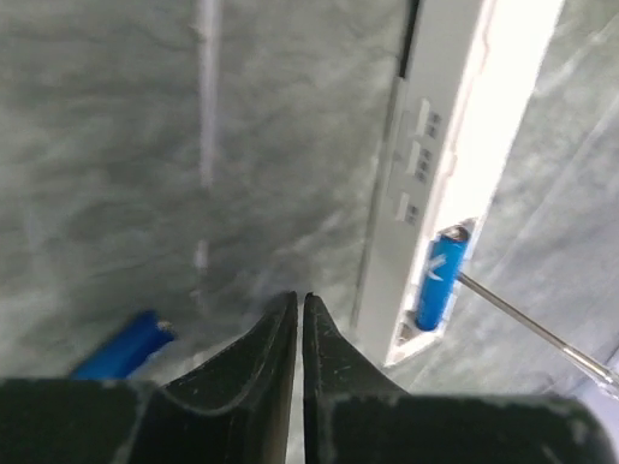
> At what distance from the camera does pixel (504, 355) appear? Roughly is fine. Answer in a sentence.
From the lens, pixel (504, 355) is about 333mm away.
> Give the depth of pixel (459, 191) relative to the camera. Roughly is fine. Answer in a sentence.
The camera depth at pixel (459, 191) is 128mm.
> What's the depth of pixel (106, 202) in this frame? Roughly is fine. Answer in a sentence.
The estimated depth of pixel (106, 202) from the camera is 97mm.
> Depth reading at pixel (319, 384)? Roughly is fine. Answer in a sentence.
In camera coordinates, pixel (319, 384) has a depth of 78mm.
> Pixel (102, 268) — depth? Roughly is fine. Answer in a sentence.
The camera's distance to pixel (102, 268) comes out to 105mm.
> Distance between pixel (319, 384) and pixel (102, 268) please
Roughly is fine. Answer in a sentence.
The actual distance between pixel (319, 384) and pixel (102, 268) is close to 57mm.
